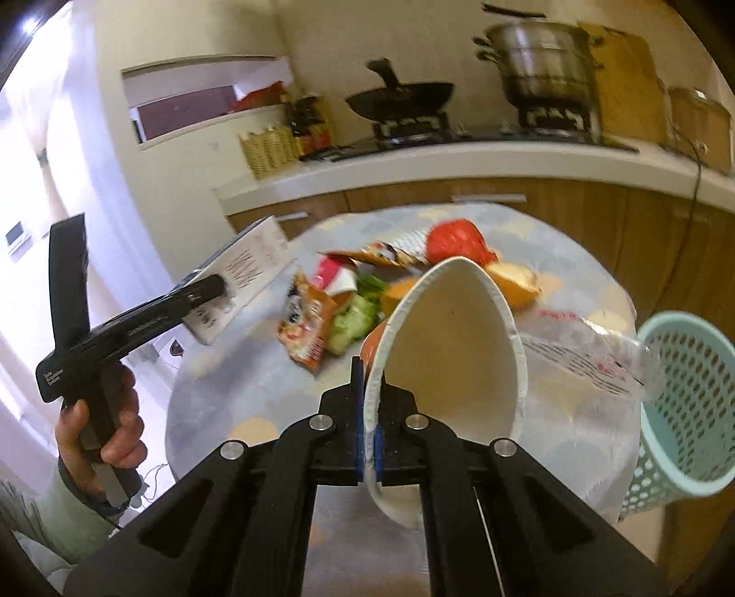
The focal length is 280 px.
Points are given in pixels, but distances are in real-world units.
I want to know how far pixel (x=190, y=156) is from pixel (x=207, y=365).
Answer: The distance is about 0.607 meters.
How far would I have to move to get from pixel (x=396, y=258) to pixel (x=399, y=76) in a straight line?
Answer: Approximately 0.886 meters.
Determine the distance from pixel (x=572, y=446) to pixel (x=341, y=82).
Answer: About 1.221 meters.
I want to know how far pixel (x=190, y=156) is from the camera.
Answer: It's roughly 0.583 meters from the lens.
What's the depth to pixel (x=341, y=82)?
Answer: Maybe 0.865 meters.
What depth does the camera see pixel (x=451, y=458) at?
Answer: Somewhere near 0.062 meters.
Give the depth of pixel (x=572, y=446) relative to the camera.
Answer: Roughly 0.141 meters from the viewpoint.
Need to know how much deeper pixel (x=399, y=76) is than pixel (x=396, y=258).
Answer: That's about 0.448 meters.
